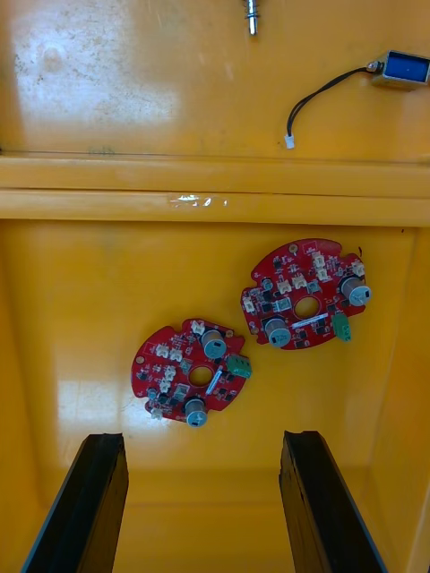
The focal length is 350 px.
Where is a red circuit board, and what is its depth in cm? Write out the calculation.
Pixel: (300, 269)
Edge pixels: (243, 310), (364, 277)
Span in pixels = √((364 - 243)² + (310 - 277)²) = 125 px
Actual span ≈ 8.9 cm
Depth = focal length · actual span / span in pixels = 350 · 8.9 / 125 = 24.9 cm
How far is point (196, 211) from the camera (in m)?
0.18
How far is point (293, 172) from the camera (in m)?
0.18
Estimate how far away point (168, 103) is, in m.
0.23
